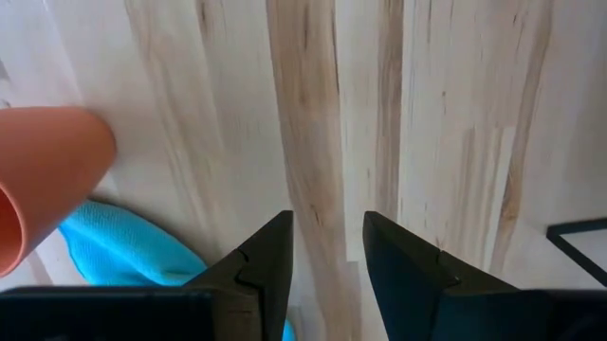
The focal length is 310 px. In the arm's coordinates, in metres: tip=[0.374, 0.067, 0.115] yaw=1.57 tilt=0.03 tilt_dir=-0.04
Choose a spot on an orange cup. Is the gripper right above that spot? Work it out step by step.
Orange cup: at (58, 145)
Spot straight below the gripper: (319, 135)
Offset right in the picture: about -0.147 m
Offset up in the picture: about 0.013 m (as if seen from straight overhead; perspective puts the point's pixel below the landing spot)
Picture right, in the arm's axes = (cos(yaw), sin(yaw)) = (cos(1.57), sin(1.57)) = (0.001, 1.000)
Picture up, in the arm's axes = (-sin(yaw), cos(yaw)) = (-1.000, 0.001)
Move = offset right * picture right + offset up * picture up = -0.147 * (0.001, 1.000) + 0.013 * (-1.000, 0.001) = (-0.013, -0.147) m
Goal = tip + move = (0.374, 0.067) + (-0.013, -0.147) = (0.361, -0.080) m
Distance to move = sqrt((-0.013)^2 + (-0.147)^2) = 0.148 m
Lined up (within 0.02 m)? 0.148 >= 0.02, so no
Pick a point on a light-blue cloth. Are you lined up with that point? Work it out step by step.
Light-blue cloth: at (125, 254)
Spot straight below the gripper: (319, 135)
Offset right in the picture: about -0.149 m
Offset up in the picture: about -0.084 m
Picture right, in the arm's axes = (cos(yaw), sin(yaw)) = (cos(1.57), sin(1.57)) = (0.001, 1.000)
Picture up, in the arm's axes = (-sin(yaw), cos(yaw)) = (-1.000, 0.001)
Move = offset right * picture right + offset up * picture up = -0.149 * (0.001, 1.000) + (-0.084) * (-1.000, 0.001) = (0.084, -0.149) m
Goal = tip + move = (0.374, 0.067) + (0.084, -0.149) = (0.458, -0.082) m
Distance to move = sqrt(0.084^2 + (-0.149)^2) = 0.171 m
Lined up (within 0.02 m)? 0.171 >= 0.02, so no
